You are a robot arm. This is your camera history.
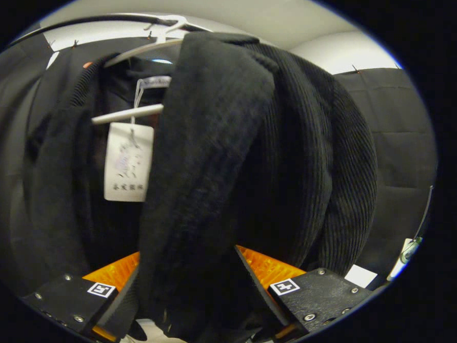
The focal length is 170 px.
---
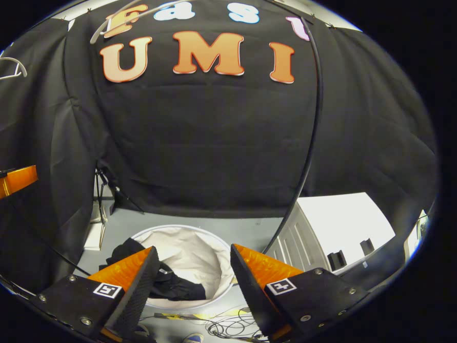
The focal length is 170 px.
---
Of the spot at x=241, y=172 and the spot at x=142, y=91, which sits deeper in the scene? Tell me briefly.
Farther: the spot at x=241, y=172

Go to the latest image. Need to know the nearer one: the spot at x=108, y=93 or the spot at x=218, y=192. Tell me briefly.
The spot at x=108, y=93, I think.

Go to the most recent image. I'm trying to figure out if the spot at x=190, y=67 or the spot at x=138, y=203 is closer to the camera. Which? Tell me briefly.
The spot at x=190, y=67 sits closer.

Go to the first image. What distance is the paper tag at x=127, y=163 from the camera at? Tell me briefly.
I'd say 15.5 cm.

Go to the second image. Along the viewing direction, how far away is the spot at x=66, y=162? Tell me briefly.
It's roughly 62.3 cm from the lens.

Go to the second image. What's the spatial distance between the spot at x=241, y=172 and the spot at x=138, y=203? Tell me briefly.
Around 83.3 cm, point to point.

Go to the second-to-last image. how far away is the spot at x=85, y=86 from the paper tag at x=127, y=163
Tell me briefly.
Around 11.2 cm.

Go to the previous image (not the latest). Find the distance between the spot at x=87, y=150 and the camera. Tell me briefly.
It's roughly 10.6 cm from the lens.

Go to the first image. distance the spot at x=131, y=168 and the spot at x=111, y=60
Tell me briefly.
Looks like 16.9 cm.

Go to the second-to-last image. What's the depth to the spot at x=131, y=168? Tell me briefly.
15.7 cm or so.

